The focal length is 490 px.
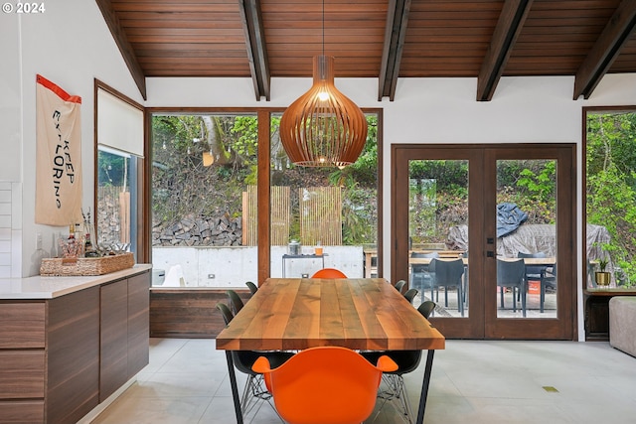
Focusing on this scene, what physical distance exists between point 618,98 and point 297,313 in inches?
186

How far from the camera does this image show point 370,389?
212cm

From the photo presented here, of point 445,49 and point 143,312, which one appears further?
point 445,49

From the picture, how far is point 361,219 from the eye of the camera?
5746mm

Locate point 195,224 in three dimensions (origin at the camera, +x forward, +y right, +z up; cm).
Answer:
(578, -143, -15)

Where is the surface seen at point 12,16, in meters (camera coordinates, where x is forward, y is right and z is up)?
(3.23, -2.00, 1.28)

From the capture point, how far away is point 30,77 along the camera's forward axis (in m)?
3.41

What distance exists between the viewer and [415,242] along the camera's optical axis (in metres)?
5.58

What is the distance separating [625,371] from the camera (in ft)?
14.3

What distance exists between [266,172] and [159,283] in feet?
5.86

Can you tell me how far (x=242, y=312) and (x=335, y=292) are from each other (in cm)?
99

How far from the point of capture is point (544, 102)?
554cm

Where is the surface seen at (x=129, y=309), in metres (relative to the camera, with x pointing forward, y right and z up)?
(3.79, -1.44, -0.75)

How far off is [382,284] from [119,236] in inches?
110

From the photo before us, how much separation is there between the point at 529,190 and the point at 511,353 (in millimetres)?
1826

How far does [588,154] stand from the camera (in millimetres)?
5680

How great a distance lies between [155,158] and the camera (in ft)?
18.8

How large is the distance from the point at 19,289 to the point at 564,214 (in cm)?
522

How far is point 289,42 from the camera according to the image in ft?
16.8

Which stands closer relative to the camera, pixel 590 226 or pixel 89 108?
pixel 89 108

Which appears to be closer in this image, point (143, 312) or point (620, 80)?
point (143, 312)
